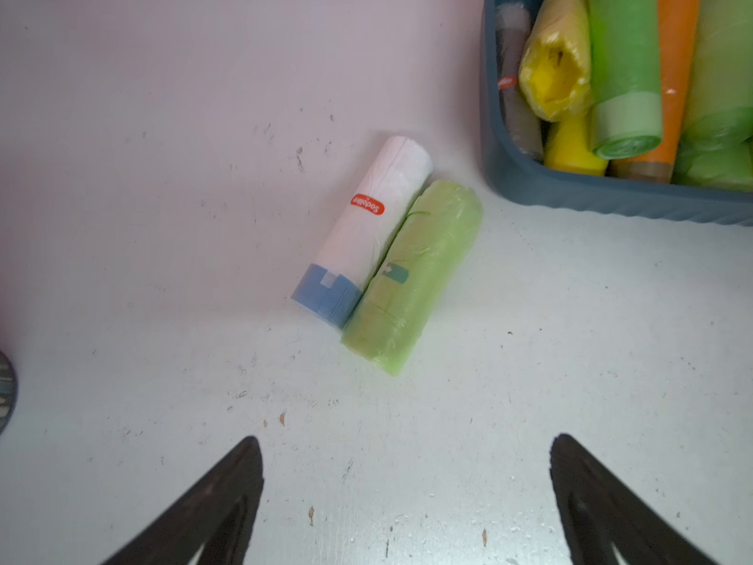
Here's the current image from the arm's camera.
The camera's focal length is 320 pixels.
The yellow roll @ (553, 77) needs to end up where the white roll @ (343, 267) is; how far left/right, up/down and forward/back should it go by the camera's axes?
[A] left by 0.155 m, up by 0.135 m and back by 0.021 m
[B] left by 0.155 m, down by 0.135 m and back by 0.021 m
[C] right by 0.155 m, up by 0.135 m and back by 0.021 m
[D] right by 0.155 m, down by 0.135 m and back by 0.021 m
[B]
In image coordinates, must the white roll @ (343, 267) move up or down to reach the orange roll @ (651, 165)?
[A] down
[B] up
[B]
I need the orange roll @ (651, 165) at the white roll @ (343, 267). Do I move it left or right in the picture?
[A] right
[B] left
[B]
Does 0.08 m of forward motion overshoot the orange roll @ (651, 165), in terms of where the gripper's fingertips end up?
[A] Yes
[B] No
[B]
